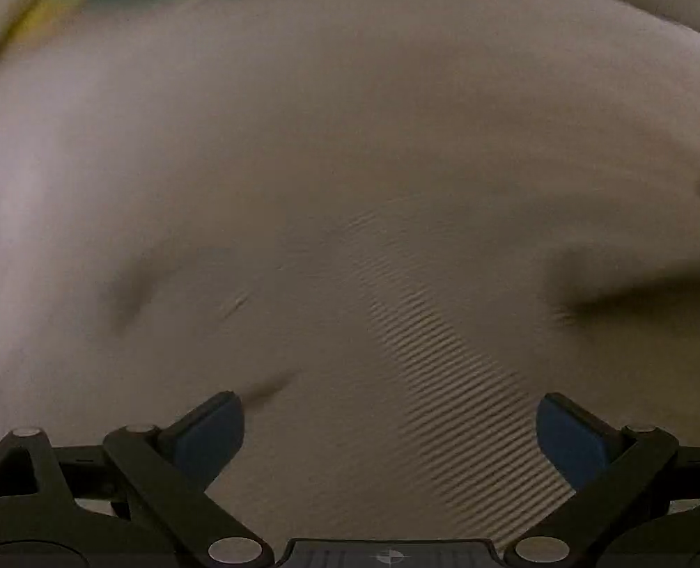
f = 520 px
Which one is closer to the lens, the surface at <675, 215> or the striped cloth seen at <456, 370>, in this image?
striped cloth seen at <456, 370>
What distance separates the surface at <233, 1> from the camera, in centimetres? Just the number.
69.7
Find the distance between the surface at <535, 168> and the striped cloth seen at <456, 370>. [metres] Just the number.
0.188
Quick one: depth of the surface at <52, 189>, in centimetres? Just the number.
42.0
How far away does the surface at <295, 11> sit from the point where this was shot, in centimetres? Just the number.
62.8
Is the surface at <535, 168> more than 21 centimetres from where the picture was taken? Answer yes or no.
Yes.
